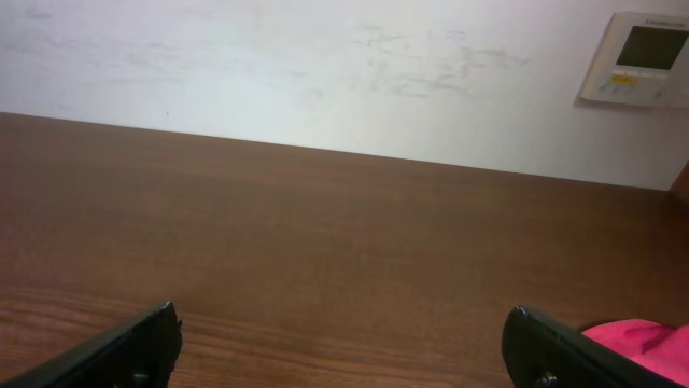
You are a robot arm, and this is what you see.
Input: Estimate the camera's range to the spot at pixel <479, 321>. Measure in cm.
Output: Approximately 32.3 cm
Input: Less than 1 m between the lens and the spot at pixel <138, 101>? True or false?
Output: True
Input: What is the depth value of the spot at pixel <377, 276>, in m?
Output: Approximately 0.364 m
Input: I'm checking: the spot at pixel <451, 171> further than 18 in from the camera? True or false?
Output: True
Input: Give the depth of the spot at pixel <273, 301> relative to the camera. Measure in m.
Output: Approximately 0.322 m
